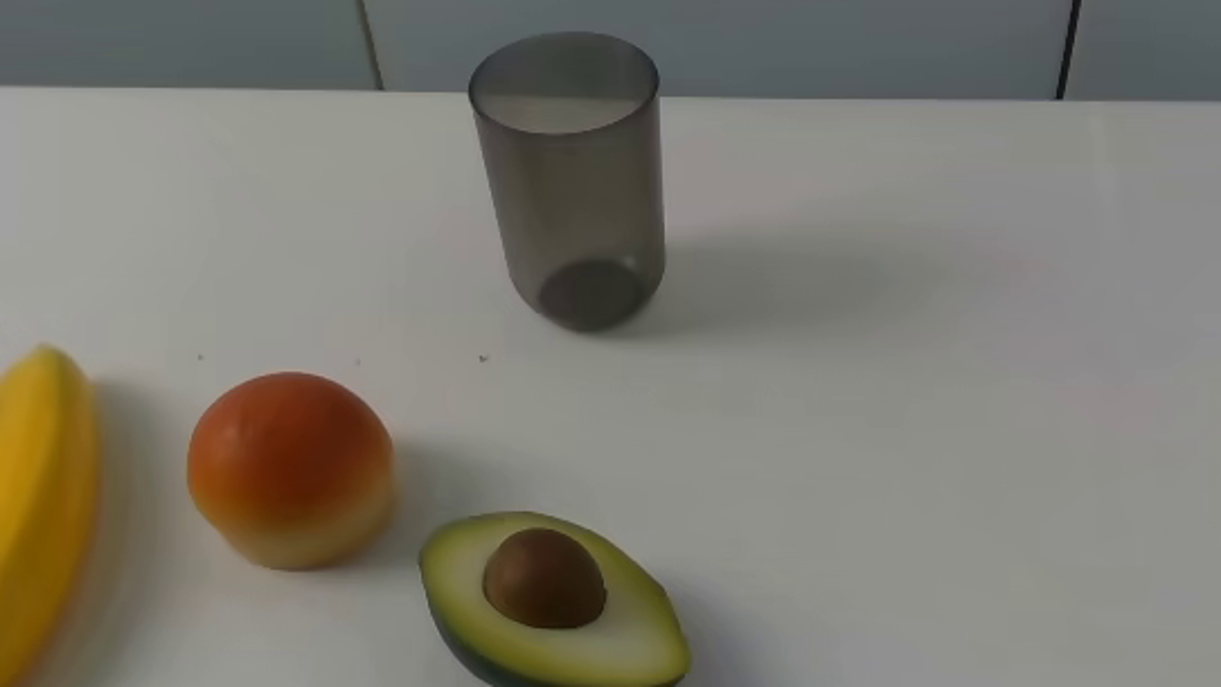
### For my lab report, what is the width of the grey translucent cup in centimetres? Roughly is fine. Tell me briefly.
Something like 7 centimeters.

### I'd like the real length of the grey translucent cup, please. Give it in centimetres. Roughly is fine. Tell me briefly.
Estimated 12 centimeters.

